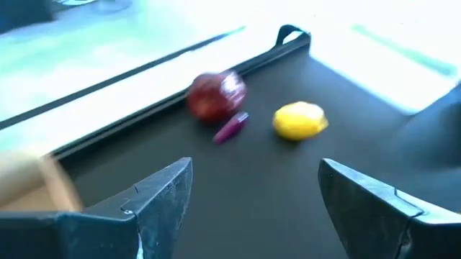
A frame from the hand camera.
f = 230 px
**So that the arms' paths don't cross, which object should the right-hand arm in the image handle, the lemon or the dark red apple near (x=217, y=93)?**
the lemon

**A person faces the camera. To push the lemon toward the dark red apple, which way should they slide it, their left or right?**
right

